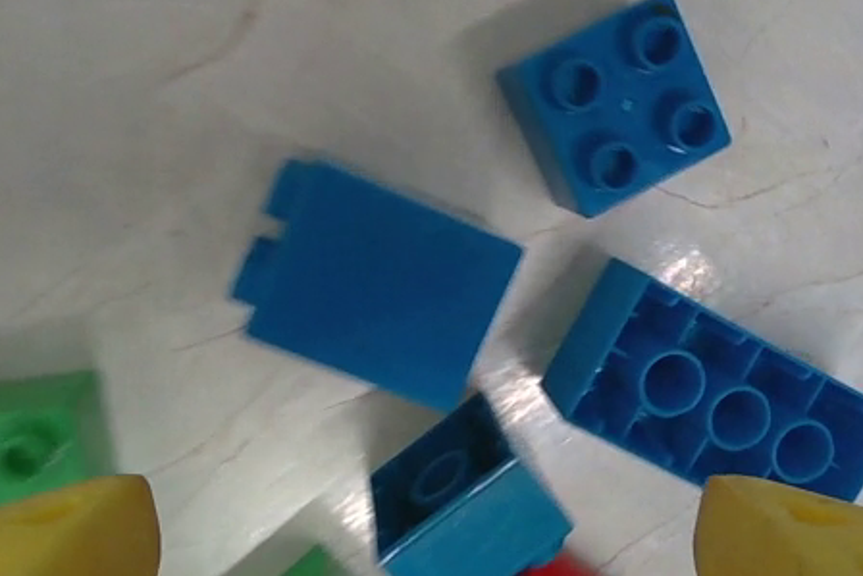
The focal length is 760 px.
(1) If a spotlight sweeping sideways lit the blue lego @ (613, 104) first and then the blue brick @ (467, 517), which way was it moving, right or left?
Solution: Left.
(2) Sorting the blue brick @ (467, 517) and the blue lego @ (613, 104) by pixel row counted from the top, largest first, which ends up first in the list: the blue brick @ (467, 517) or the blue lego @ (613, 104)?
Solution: The blue brick.
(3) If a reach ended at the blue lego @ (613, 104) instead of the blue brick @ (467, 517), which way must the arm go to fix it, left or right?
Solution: Left.
